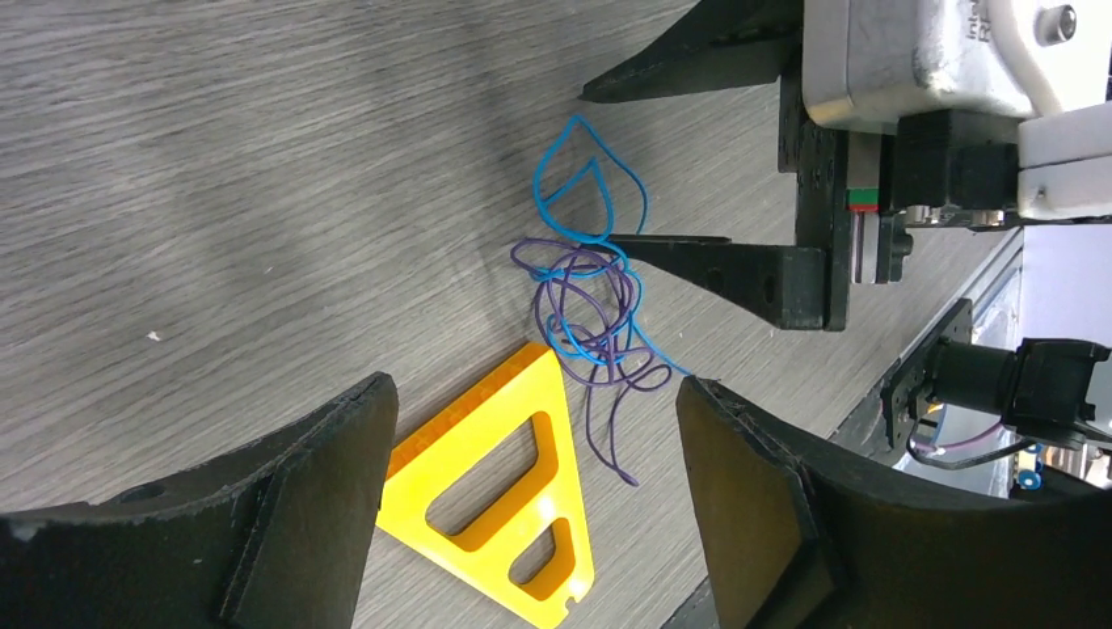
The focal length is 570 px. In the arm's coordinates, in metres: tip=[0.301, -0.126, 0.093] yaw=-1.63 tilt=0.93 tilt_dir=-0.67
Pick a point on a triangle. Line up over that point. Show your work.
Triangle: at (505, 486)
Going straight down, the gripper lands at: (411, 337)
Error right in the picture ~ 0.043 m
Error up in the picture ~ -0.074 m
Picture right, in the arm's axes = (cos(yaw), sin(yaw)) = (cos(-1.63), sin(-1.63)) = (-0.059, -0.998)
Picture up, in the arm's axes = (-sin(yaw), cos(yaw)) = (0.998, -0.059)
Move = error right * picture right + error up * picture up = 0.043 * (-0.059, -0.998) + (-0.074) * (0.998, -0.059) = (-0.076, -0.039) m
Goal = tip + move = (0.301, -0.126) + (-0.076, -0.039) = (0.225, -0.165) m
Length of the move = sqrt((-0.076)**2 + (-0.039)**2) = 0.085 m
Lined up already (within 0.02 m)? 0.085 >= 0.02, so no
